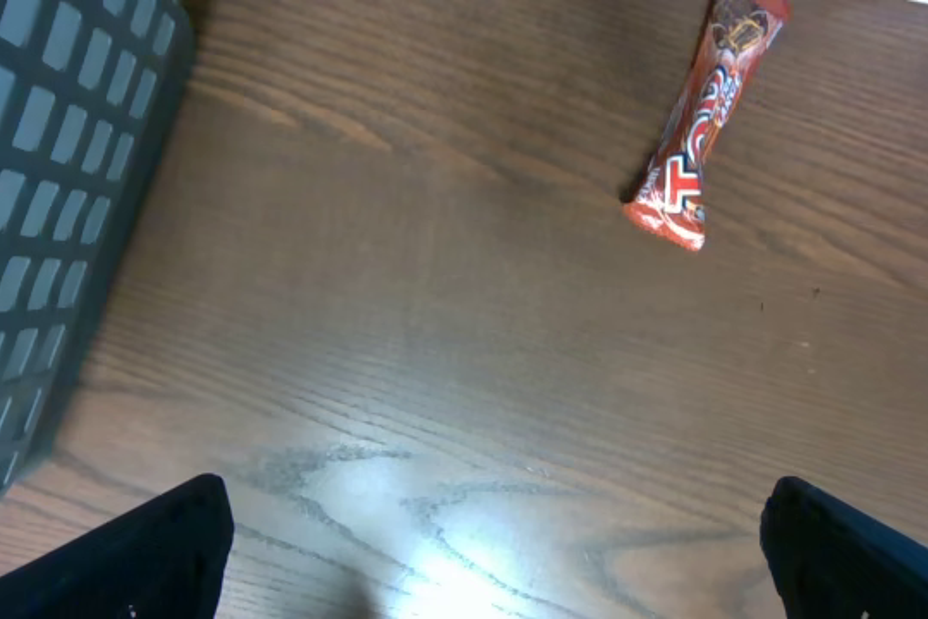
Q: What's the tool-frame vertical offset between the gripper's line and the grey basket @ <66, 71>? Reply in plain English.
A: In the eye-in-hand camera, the up/down gap between the gripper's aim and the grey basket @ <66, 71> is 0.060 m up.
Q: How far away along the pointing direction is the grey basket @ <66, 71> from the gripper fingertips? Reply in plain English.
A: Along the tool axis, the grey basket @ <66, 71> sits beyond the tool tip by 0.188 m.
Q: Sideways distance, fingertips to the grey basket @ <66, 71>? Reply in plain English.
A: The side-to-side move that centers the gripper on the grey basket @ <66, 71> is 0.185 m to the left.
